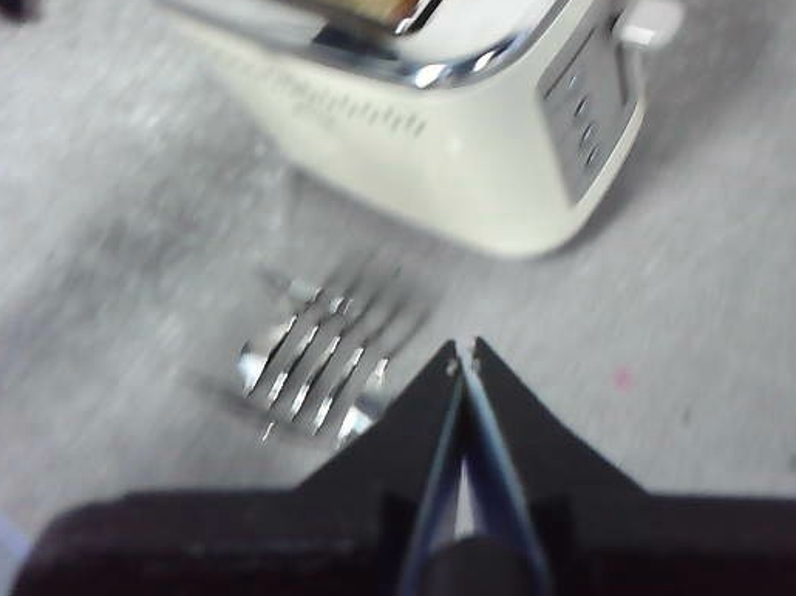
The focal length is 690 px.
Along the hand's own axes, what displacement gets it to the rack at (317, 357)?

9.4 cm left, 16.7 cm down, 27.6 cm forward

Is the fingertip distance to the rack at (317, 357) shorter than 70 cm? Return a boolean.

true

